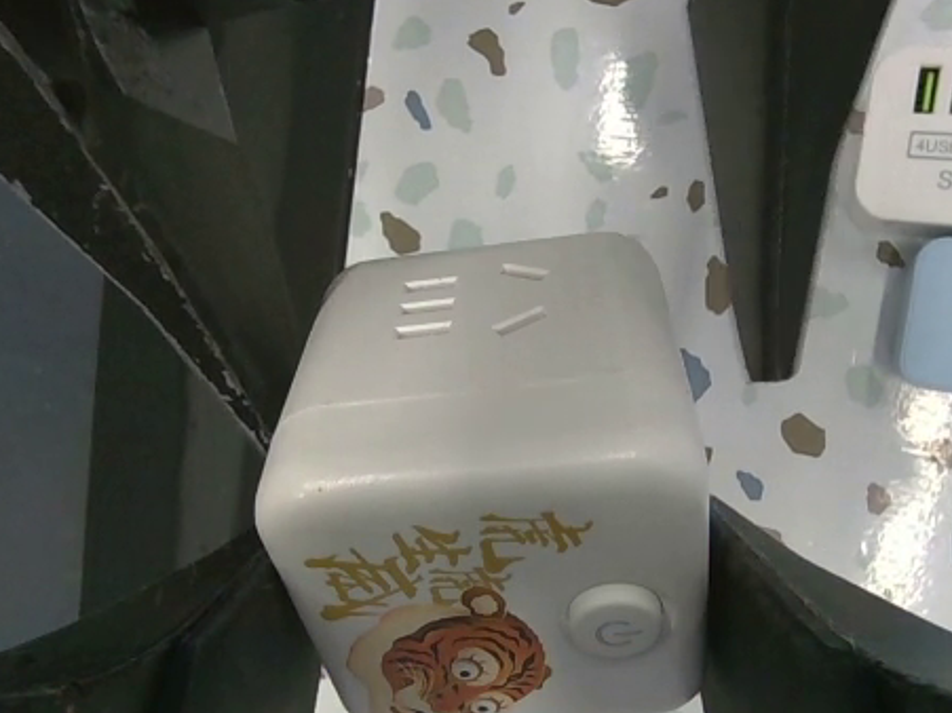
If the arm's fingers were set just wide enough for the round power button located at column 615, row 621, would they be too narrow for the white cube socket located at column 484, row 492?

Yes.

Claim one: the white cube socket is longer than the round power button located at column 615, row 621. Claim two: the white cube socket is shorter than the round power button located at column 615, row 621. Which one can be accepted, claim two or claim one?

Claim one.

